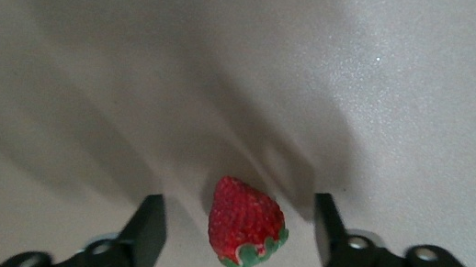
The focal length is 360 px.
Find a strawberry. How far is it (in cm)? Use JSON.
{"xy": [246, 221], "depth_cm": 13.6}
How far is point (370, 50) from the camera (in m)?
0.139
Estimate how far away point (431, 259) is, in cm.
9.9
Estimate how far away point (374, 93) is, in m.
0.143
